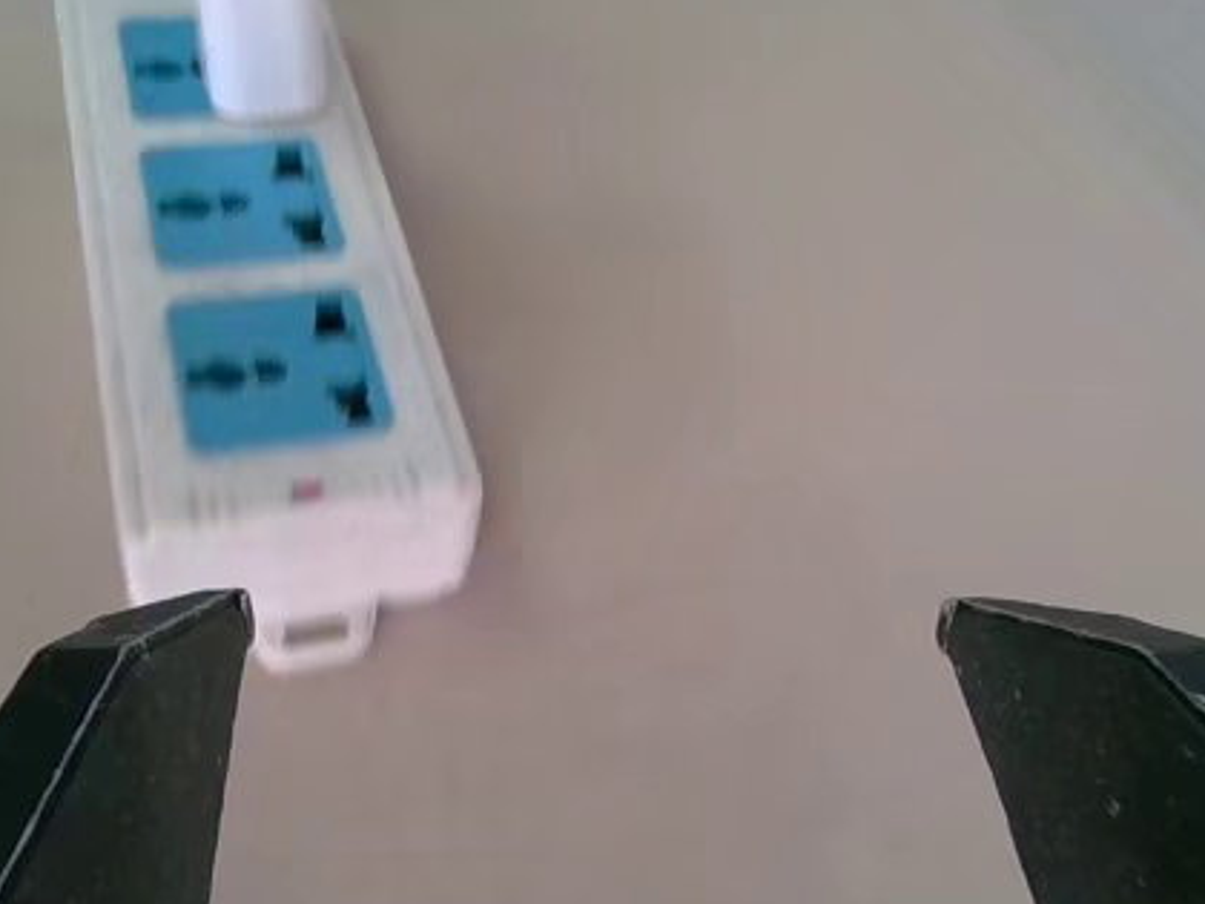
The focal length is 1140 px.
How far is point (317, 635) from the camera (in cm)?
20.2
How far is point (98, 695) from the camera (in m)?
0.072
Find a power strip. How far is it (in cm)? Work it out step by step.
Position in the image: (288, 449)
Edges: (93, 301), (409, 260)
Size in pixels = sqrt((409 - 93)^2 + (301 - 260)^2) = 319 px
Actual size ≈ 5.6 cm
Depth = focal length * actual size / size in pixels = 1140 * 5.6 / 319 = 20.0 cm
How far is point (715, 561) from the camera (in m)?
0.230
